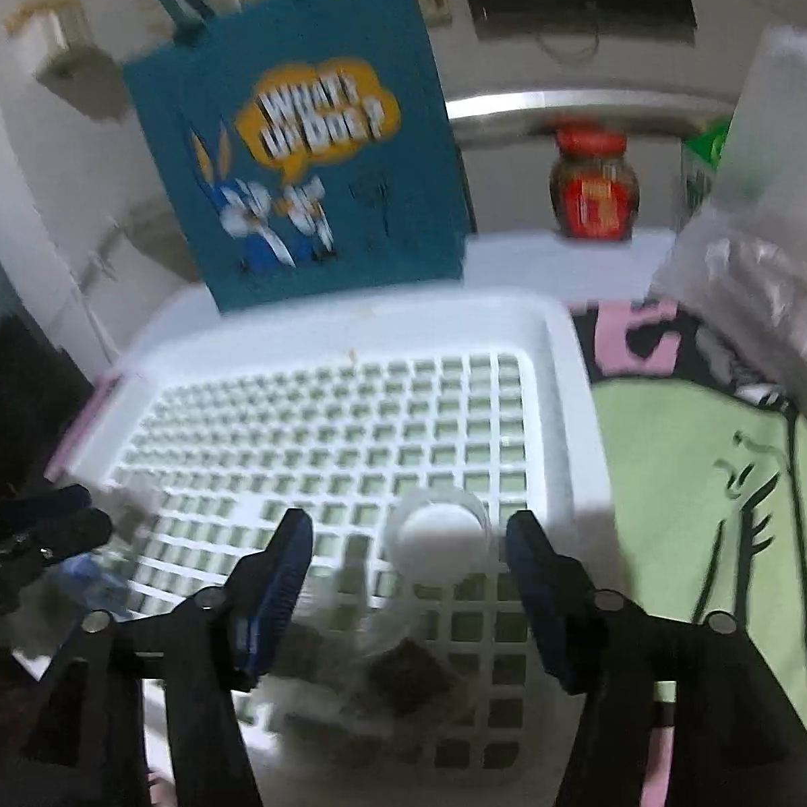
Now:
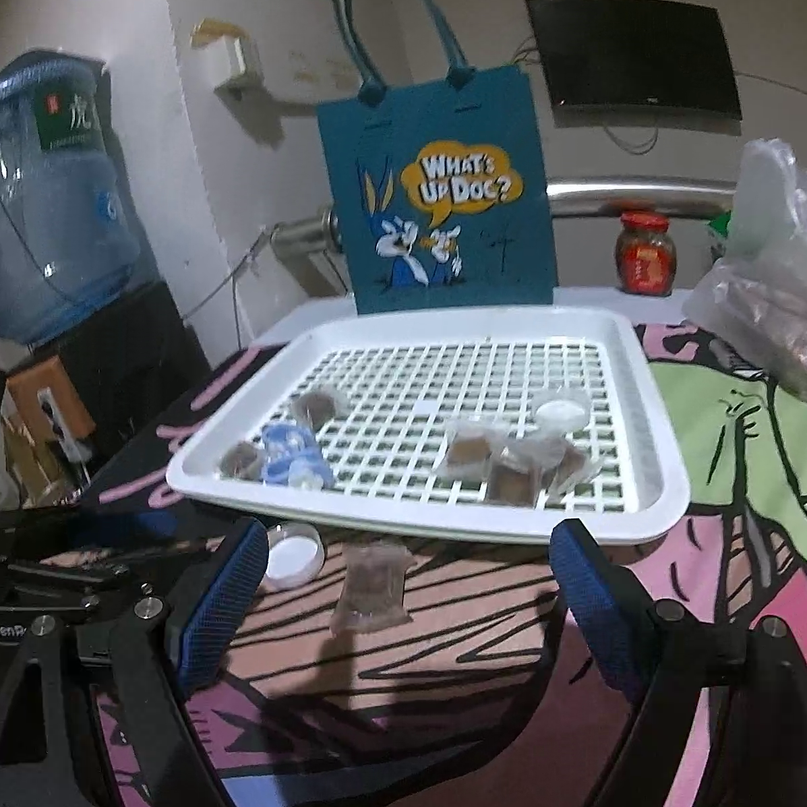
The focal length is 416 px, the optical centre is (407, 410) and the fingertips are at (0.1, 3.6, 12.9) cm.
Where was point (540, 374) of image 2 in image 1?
[421, 431]
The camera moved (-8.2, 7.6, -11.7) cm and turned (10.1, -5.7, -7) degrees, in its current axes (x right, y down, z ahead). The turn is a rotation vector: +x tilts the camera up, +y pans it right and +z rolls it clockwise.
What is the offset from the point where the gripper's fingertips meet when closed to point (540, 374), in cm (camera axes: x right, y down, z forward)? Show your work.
Match in image 1: (421, 431)
Lens distortion: small
Without the rotation = (421, 431) rotated by (-10.1, 5.7, 7) degrees = (456, 511)
Shift in y = 511 − 374 = 137 px
Pixels from centre = 511 − 410 = 101 px
Depth = (focal length × move down − pixels from centre × move ahead) / shift = (416 × 7.6 − 101 × (-11.7)) / 137 = (3161.6 − (-1181.7)) / 137 = 4343.3 / 137 = 31.7 cm
Right of the camera ≈ 10.6 cm
Down from the camera ≈ -2.9 cm
From the fingertips = (right, down, depth) − fingertips = (10.6, -2.9, 31.7) − (0.1, 3.6, 12.9) = (10.5, -6.5, 18.8) cm
Between the fingers? no
